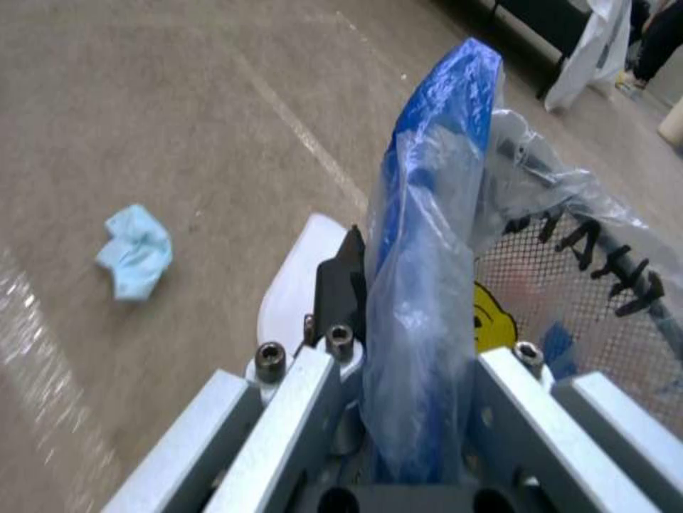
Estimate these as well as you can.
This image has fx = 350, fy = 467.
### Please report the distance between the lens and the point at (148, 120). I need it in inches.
23.8 in.

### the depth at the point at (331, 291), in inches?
4.7 in.

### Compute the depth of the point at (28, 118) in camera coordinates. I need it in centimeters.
50.7 cm.

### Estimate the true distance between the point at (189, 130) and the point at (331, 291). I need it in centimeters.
60.7 cm.

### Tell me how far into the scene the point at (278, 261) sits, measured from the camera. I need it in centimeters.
54.8 cm.

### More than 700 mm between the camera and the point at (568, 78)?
Yep.

